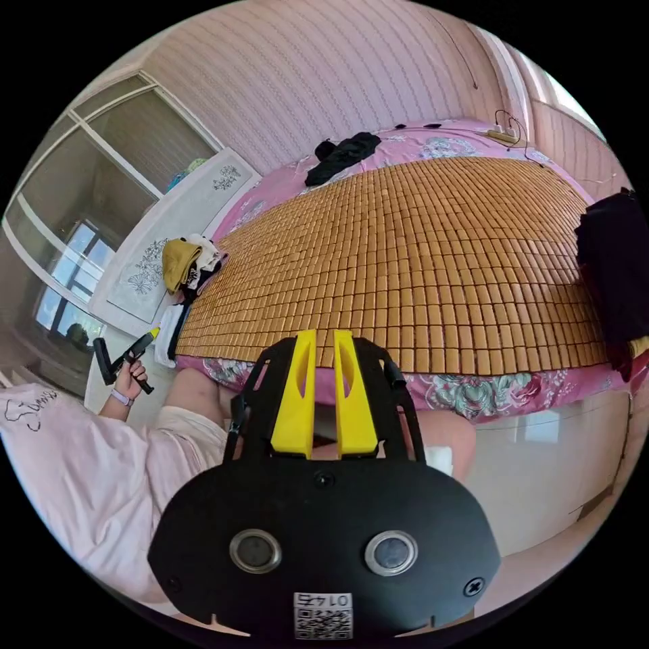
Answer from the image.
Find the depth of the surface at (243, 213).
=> Roughly 46.9 in.
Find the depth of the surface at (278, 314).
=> Roughly 19.8 in.
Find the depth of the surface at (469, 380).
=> Roughly 9.7 in.
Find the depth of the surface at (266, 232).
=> Roughly 31.1 in.
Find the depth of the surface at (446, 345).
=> Roughly 11.0 in.
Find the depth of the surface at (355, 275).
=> Roughly 17.1 in.
